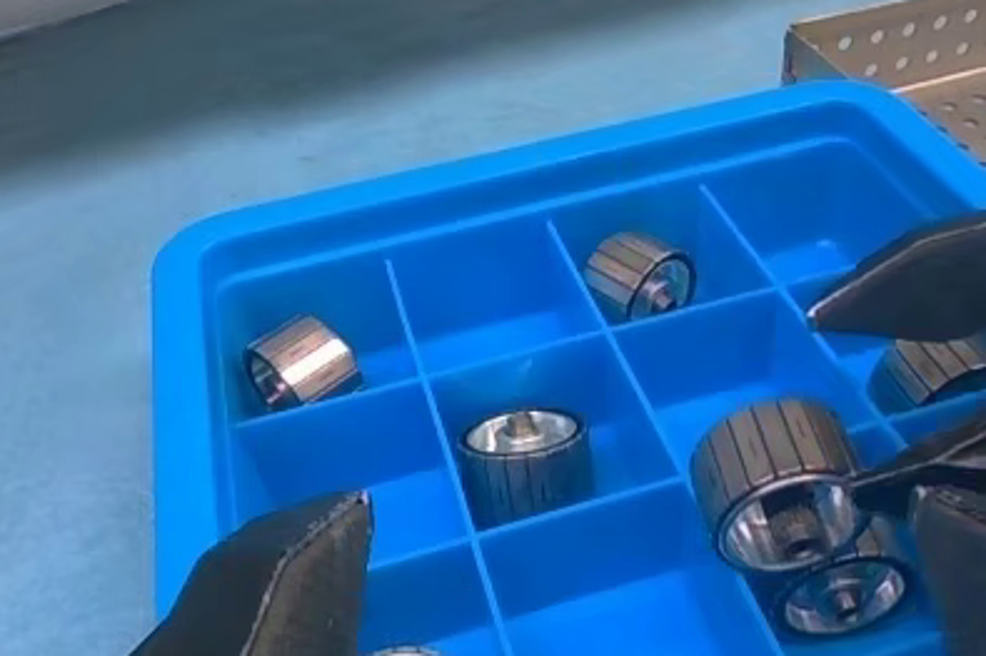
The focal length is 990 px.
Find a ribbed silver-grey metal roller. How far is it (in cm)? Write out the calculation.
Pixel: (772, 467)
Endpoints: (751, 405), (803, 561)
Size in the image = √((803 - 751)² + (561 - 405)²) = 164 px
Real size ≈ 3.5 cm
Depth = focal length · real size / size in the image = 990 · 3.5 / 164 = 21.1 cm
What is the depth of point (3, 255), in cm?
39.7
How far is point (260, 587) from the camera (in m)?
0.077
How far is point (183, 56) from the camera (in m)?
0.497
